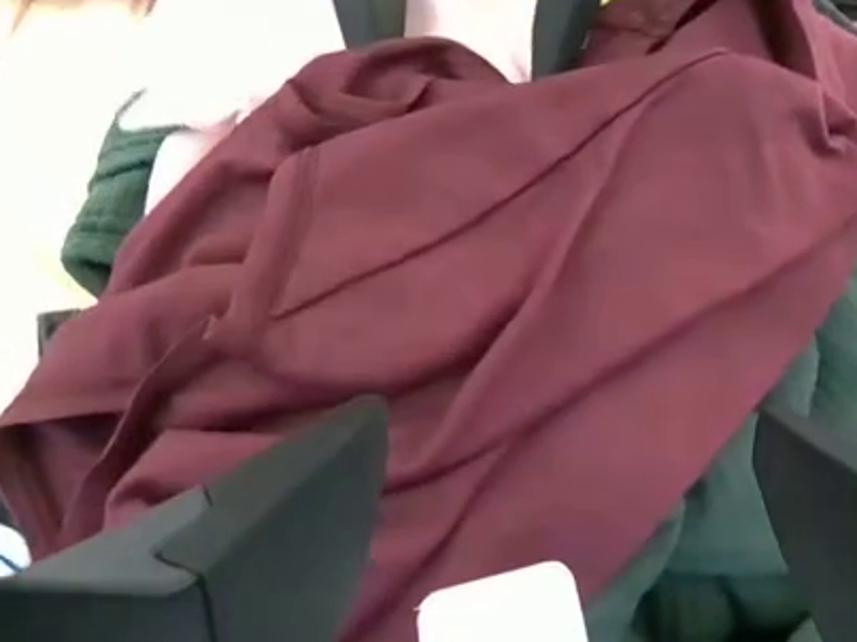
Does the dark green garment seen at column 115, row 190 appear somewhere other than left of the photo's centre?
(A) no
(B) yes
(A)
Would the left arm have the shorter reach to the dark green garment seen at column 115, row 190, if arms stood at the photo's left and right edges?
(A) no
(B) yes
(B)
